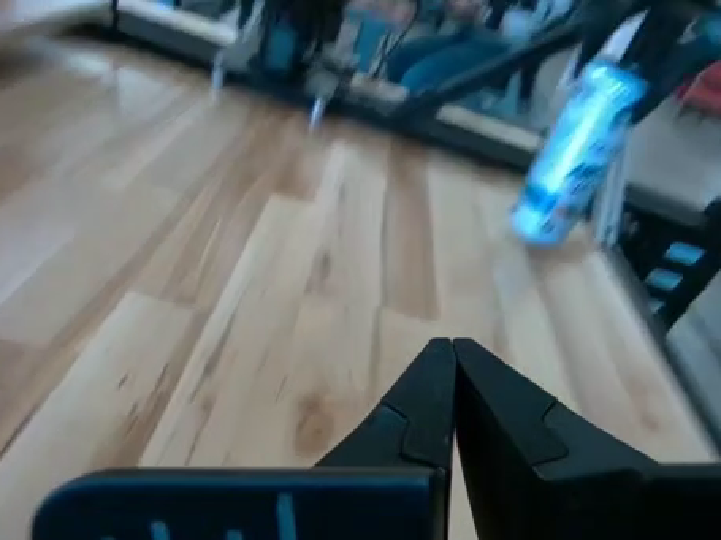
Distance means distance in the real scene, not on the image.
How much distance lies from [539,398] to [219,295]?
0.808ft

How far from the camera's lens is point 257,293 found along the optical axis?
306mm

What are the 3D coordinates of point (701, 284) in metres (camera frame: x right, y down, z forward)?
(0.449, 0.019, 0.635)

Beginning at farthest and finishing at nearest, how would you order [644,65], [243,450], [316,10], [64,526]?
[316,10]
[644,65]
[243,450]
[64,526]

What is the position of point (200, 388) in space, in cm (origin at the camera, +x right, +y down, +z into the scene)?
(-7.3, 5.5, 24.3)

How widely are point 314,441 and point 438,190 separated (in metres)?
0.320

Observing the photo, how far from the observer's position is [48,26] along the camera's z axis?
0.438 metres

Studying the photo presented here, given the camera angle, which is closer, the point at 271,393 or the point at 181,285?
the point at 271,393

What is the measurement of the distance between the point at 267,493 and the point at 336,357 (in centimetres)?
24.9

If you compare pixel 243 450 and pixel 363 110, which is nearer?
pixel 243 450

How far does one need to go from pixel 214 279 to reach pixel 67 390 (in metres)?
0.100

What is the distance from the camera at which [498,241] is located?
17.65 inches

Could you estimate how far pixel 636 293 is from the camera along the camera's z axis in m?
0.445

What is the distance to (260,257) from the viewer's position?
0.335m

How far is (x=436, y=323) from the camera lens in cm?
32.9

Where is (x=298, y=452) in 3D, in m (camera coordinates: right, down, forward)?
(-0.027, 0.081, 0.229)

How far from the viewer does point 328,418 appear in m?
0.249

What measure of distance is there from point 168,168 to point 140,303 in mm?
147

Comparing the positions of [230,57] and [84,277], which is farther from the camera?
[230,57]

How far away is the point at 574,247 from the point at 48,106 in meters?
0.461

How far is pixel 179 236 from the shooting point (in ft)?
1.077

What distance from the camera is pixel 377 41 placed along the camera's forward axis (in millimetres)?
1563

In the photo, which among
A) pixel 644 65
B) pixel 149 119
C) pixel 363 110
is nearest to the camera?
pixel 644 65
